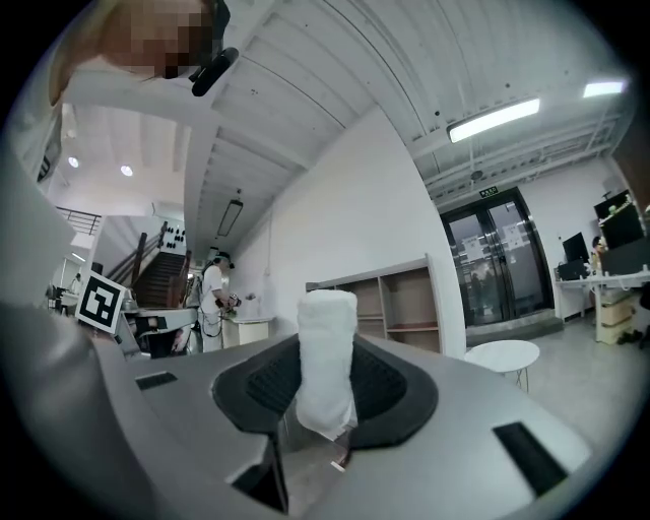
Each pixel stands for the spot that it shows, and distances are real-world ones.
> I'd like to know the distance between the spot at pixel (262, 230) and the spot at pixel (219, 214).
~3.5 feet
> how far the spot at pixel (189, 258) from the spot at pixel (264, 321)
~12.6 feet
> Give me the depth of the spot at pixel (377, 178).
~3.4 feet
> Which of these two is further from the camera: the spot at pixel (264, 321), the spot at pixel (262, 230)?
The spot at pixel (262, 230)
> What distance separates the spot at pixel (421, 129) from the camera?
~4.5 feet
